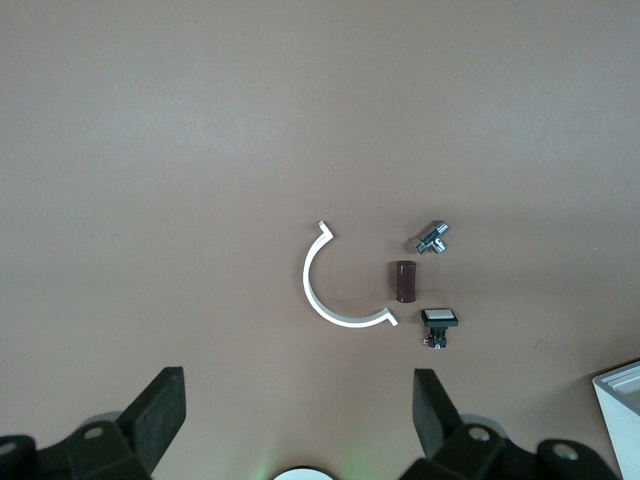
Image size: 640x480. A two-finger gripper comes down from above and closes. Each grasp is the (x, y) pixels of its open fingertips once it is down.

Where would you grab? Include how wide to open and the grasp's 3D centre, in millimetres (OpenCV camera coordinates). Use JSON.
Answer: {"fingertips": [[389, 280], [418, 280]], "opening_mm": 45, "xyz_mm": [128, 56, 611]}

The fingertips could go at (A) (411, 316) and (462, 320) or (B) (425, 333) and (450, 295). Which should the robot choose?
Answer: A

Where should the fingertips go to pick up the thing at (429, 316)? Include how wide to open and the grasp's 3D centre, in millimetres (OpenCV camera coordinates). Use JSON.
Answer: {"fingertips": [[435, 305], [437, 350]], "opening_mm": 78, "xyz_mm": [183, 135, 625]}

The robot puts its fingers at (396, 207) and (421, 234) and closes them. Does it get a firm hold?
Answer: No

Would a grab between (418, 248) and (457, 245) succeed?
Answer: No

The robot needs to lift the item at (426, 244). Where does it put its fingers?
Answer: [[421, 227], [447, 252]]

